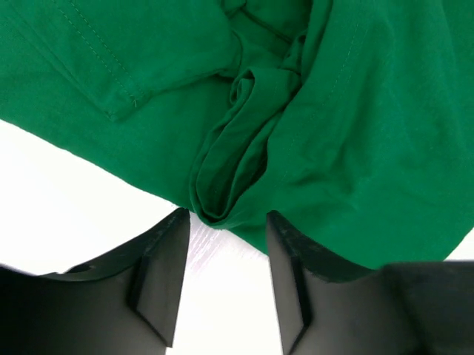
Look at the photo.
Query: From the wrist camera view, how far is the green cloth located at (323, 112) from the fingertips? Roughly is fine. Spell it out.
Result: seven centimetres
